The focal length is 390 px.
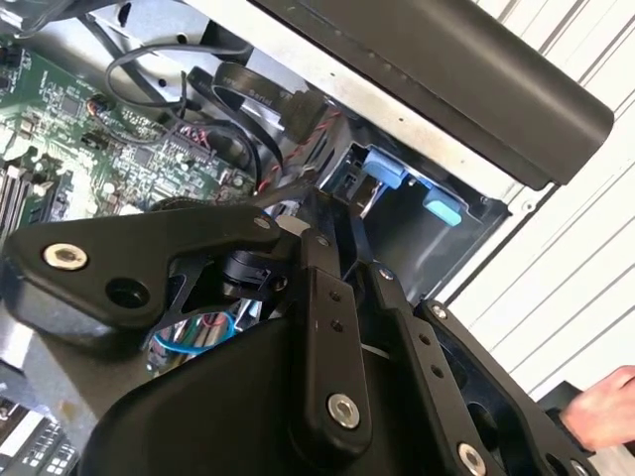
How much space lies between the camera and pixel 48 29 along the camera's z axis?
0.274 metres

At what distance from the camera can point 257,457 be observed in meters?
0.060

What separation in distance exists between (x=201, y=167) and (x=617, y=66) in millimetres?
310

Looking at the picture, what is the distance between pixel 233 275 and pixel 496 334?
0.357 m

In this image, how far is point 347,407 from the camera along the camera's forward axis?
0.222 feet

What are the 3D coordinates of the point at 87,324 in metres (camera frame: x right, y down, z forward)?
(-0.037, 0.014, 0.063)

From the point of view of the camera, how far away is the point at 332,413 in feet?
0.212

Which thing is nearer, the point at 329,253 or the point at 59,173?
the point at 329,253

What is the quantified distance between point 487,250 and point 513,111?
5.7 cm

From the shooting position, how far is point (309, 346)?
7.6cm

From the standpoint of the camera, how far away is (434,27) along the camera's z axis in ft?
0.410

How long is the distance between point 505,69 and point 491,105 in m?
0.012

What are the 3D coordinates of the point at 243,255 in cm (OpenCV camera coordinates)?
(-1.9, 0.5, 10.5)

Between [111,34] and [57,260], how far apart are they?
0.266 metres

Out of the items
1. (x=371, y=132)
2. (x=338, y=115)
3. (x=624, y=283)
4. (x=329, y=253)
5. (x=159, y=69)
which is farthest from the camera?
(x=624, y=283)

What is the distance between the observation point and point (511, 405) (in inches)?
3.61

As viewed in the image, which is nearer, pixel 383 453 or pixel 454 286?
pixel 383 453

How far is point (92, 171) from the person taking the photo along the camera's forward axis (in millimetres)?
306

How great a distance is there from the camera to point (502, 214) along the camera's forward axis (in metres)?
0.157

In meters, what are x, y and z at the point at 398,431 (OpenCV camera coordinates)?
(0.016, 0.038, 0.076)

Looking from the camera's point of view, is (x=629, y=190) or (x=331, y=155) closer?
(x=331, y=155)

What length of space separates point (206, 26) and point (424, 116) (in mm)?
120

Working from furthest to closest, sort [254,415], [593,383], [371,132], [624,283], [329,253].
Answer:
[593,383] > [624,283] > [371,132] > [329,253] > [254,415]
